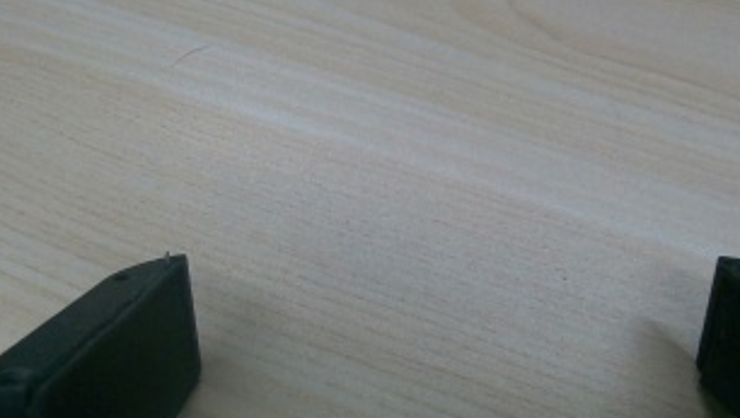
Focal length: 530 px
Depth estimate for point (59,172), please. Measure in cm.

12.2 centimetres.

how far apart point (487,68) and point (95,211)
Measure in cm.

9.7 centimetres.

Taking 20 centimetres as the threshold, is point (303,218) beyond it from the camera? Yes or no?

No.

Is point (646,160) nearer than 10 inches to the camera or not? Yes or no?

Yes.

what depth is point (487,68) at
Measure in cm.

13.2 centimetres.

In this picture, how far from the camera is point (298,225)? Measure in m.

0.112 metres.

